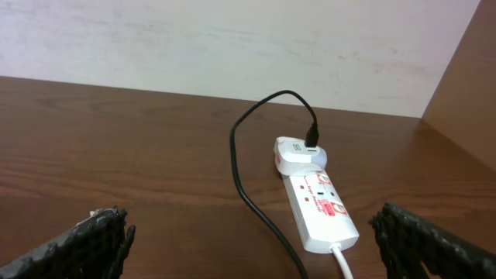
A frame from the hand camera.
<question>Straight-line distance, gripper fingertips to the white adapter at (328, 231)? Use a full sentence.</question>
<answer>The white adapter at (328, 231) sits 209mm from the gripper's fingertips.</answer>
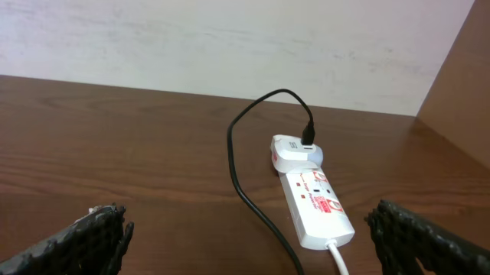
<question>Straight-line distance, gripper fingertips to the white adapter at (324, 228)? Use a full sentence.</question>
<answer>The white adapter at (324, 228) sits 208mm from the gripper's fingertips.</answer>
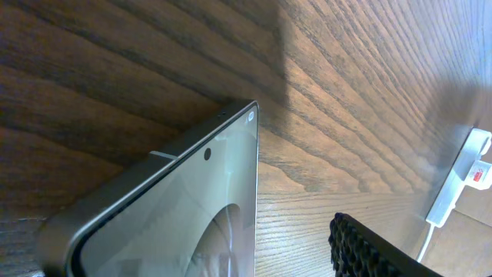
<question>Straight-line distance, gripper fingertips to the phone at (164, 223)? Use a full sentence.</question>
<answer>The phone at (164, 223) sits 32mm from the gripper's fingertips.</answer>
